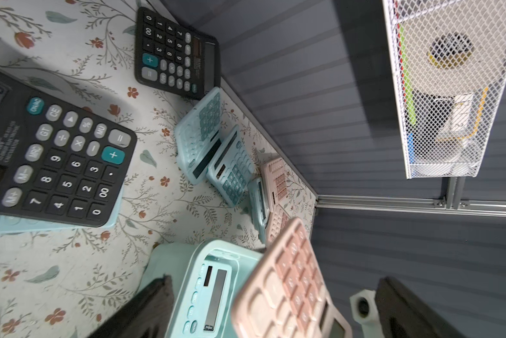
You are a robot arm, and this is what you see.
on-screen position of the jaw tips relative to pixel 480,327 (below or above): above
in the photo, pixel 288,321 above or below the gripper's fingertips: below
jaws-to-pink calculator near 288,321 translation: right 1.2 centimetres; down 8.2 centimetres; forward 3.3 centimetres
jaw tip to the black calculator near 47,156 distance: 27.2 centimetres
